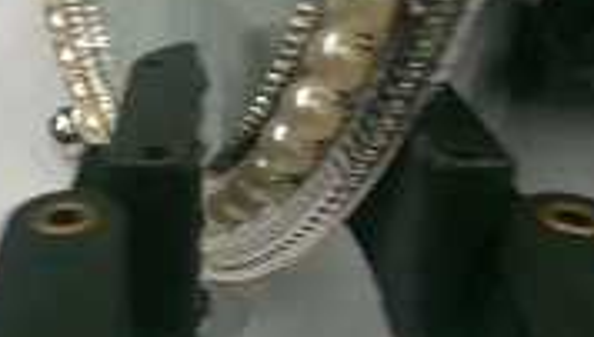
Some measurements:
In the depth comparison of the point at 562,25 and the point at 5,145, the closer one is the point at 562,25.
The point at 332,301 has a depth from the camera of 14.1 cm.
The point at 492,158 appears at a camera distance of 8.2 cm.
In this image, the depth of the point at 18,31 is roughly 20.3 cm.
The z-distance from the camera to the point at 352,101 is 8.4 cm.
